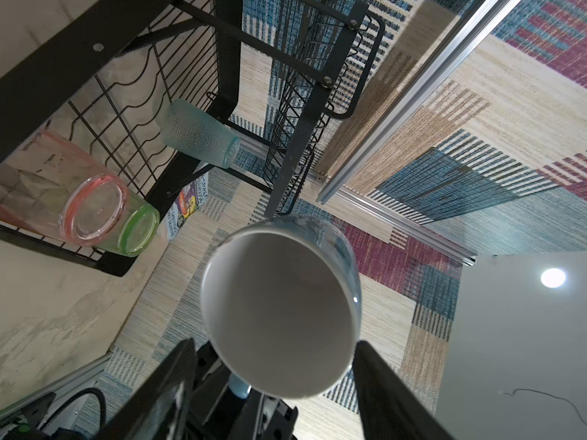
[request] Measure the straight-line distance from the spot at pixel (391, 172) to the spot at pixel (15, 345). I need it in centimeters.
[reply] 81.6 cm
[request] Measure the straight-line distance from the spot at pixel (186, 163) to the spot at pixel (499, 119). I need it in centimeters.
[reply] 57.3 cm
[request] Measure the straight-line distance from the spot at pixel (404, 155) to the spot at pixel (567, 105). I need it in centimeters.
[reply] 27.1 cm
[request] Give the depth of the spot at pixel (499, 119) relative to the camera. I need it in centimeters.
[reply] 44.4 cm
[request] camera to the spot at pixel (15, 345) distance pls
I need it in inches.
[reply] 12.7 in
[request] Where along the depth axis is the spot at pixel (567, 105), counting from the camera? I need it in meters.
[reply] 0.382 m
